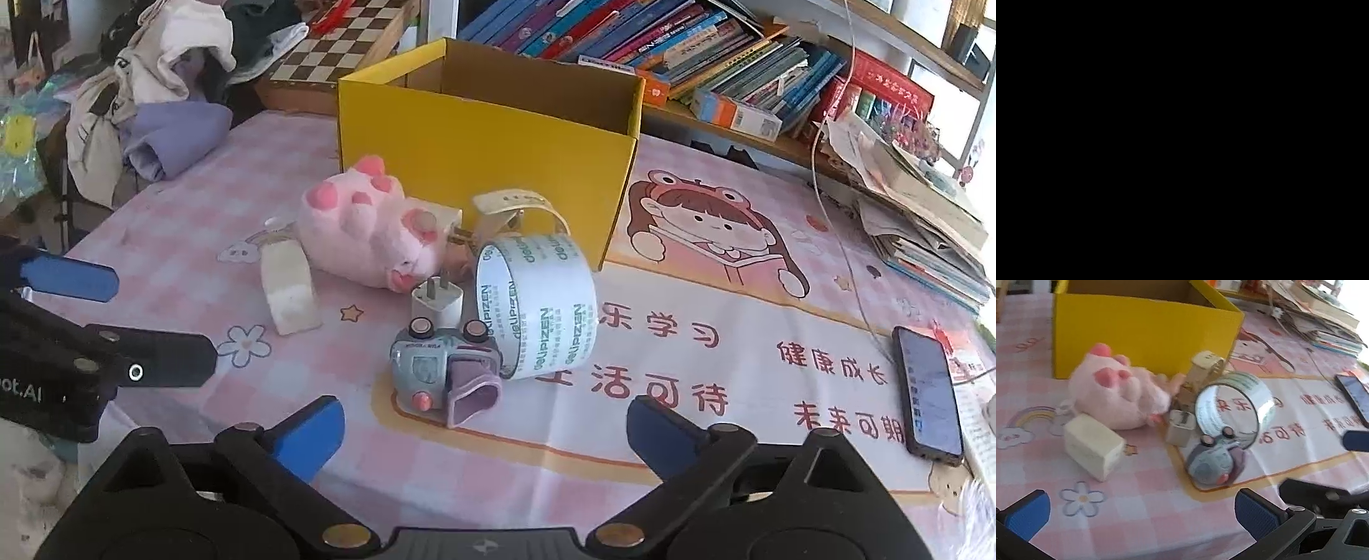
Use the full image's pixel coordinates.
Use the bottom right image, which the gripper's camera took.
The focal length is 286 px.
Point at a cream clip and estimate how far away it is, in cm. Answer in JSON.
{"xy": [1206, 367], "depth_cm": 29.1}
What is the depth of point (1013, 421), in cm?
29.6
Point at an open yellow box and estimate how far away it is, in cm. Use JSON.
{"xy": [1143, 335], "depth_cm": 33.7}
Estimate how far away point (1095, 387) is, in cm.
25.1
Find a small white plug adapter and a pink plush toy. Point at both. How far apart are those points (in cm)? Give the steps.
Small white plug adapter: pixel (1181, 428), depth ≈ 29.5 cm
Pink plush toy: pixel (1120, 392), depth ≈ 26.7 cm
Offset across the image ≈ 7.0 cm
Depth offset = 29.5 - 26.7 = 2.8 cm
Distance = √(offset across the image² + depth offset²) = √(7.0² + 2.8²) = 7.5 cm
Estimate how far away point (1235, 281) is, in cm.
72.4
